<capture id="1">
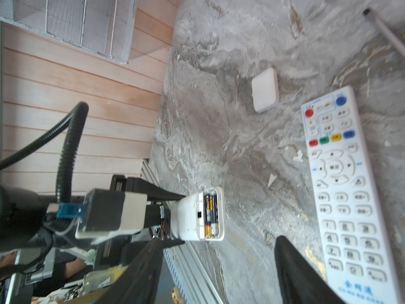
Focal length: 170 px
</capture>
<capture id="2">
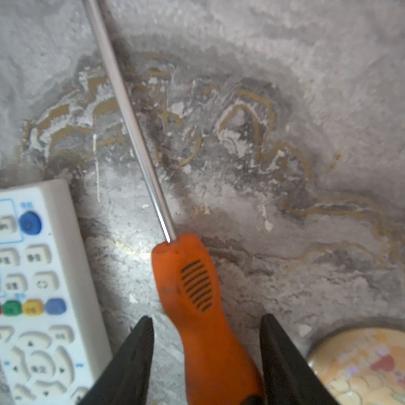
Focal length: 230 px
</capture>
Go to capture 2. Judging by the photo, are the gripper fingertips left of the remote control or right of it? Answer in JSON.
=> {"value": "right"}
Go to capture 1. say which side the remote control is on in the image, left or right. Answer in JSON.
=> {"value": "right"}
